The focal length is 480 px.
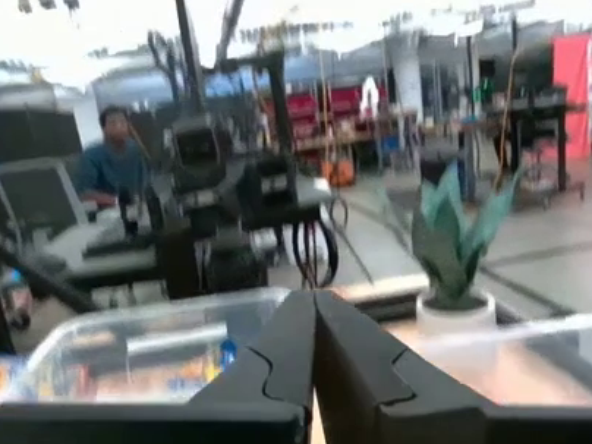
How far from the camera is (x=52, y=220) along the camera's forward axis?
8.219 ft

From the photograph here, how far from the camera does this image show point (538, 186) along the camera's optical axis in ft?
15.597

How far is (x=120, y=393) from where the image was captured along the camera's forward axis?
0.498m

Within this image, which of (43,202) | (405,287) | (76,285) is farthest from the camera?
(43,202)

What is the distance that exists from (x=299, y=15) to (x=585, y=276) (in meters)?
3.579

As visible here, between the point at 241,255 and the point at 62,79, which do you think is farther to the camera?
the point at 62,79

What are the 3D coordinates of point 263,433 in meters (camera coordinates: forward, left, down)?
(0.033, 0.002, 0.015)

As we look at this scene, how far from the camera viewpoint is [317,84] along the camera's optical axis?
5.093 metres

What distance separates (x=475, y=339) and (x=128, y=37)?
4705mm

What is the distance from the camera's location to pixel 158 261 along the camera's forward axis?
1025mm

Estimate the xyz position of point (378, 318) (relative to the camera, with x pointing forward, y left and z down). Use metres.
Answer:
(0.734, -0.127, 0.149)

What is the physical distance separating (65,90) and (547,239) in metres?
4.341

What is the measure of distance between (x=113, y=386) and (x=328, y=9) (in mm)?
5022

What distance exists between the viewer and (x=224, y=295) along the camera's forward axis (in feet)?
2.372

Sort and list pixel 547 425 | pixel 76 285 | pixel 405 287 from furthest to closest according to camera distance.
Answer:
1. pixel 76 285
2. pixel 405 287
3. pixel 547 425

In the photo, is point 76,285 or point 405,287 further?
point 76,285

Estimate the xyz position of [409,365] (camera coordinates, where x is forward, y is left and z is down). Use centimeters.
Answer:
(6.9, -1.6, 2.1)

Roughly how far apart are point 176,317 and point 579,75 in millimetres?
6224

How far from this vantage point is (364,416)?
0.066 m

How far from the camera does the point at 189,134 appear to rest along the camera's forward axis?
0.521 m

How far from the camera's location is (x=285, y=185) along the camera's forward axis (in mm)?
527

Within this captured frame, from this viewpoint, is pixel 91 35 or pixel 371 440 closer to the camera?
pixel 371 440

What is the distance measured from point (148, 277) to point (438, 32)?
494.4 cm
